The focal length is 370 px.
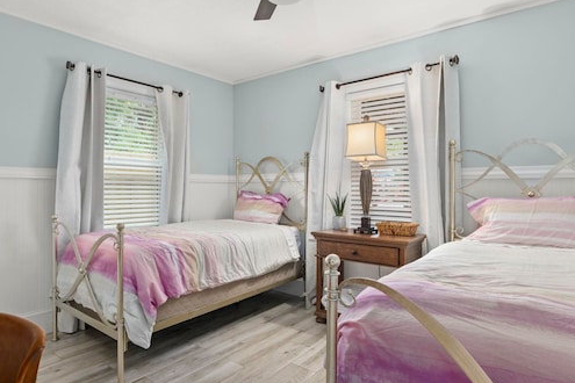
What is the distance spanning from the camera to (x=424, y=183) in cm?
323

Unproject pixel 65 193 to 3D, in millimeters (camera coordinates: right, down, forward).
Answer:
(-1832, 15, 2904)

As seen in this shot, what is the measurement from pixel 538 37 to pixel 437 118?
86cm

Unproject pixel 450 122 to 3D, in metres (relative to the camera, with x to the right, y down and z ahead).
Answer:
(1.31, -0.56, 3.10)

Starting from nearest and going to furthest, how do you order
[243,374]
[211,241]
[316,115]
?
[243,374]
[211,241]
[316,115]

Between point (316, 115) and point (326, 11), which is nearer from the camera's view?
point (326, 11)

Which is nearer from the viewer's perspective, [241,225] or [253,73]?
[241,225]

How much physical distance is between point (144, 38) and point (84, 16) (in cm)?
56

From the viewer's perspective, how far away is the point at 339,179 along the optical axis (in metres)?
3.75

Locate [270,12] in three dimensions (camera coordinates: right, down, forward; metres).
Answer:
(-0.11, -1.13, 2.31)

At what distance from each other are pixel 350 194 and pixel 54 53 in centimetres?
298

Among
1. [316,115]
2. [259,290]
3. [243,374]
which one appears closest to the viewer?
[243,374]

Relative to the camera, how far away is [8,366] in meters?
0.95

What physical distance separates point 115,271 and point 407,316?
1897mm

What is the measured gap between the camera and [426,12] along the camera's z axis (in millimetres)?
2957

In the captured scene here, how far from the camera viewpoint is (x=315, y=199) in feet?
12.2

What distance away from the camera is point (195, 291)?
2635 millimetres

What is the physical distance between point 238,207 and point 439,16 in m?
2.66

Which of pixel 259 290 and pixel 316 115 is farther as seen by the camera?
pixel 316 115

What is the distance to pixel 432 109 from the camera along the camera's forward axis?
3.20m

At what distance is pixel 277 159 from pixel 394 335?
3296 millimetres

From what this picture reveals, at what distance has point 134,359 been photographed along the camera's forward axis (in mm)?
2494

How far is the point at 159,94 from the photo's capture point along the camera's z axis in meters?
3.73
